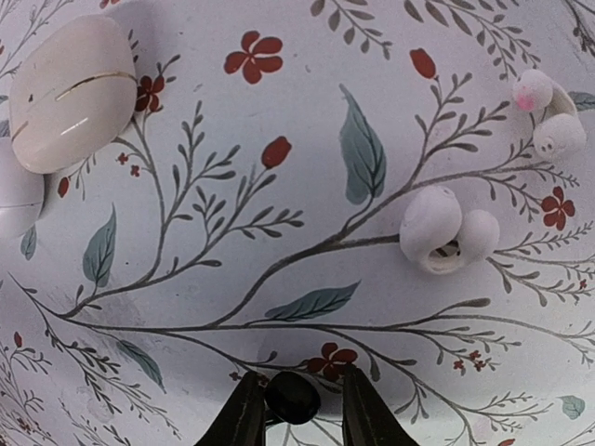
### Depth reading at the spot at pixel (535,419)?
Seen from the camera, the spot at pixel (535,419) lies at a depth of 8.9 cm.

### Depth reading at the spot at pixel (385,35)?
Seen from the camera, the spot at pixel (385,35) lies at a depth of 7.7 cm.

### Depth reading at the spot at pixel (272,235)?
Seen from the camera, the spot at pixel (272,235) lies at a depth of 8.9 cm.

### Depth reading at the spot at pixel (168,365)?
Seen from the camera, the spot at pixel (168,365) lies at a depth of 10.1 cm.

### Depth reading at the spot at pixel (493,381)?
Seen from the camera, the spot at pixel (493,381) lies at a depth of 8.8 cm.

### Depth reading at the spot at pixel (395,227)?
Seen from the camera, the spot at pixel (395,227) lies at a depth of 8.5 cm.

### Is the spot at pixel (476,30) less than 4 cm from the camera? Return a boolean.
False

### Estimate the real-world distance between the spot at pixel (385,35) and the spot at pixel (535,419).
The 3D distance between the spot at pixel (385,35) and the spot at pixel (535,419) comes to 15.5 cm.

